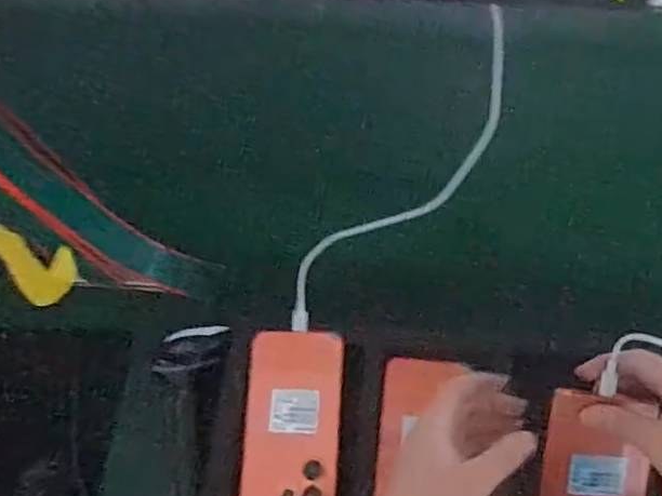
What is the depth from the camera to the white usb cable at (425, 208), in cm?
49.7
